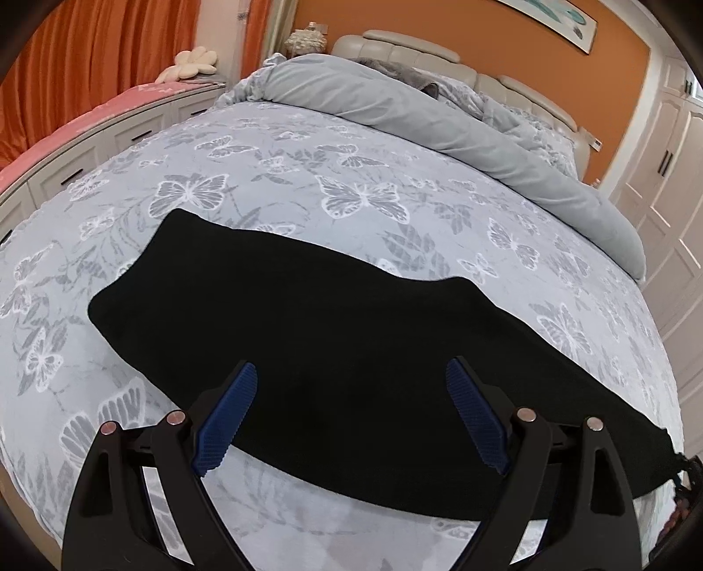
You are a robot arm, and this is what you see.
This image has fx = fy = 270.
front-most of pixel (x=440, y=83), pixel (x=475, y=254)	Pixel (x=475, y=254)
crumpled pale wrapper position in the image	Not visible
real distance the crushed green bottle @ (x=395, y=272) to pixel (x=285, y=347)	Crushed green bottle not visible
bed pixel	(x=352, y=185)
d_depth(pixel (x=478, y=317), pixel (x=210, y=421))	7.7 inches
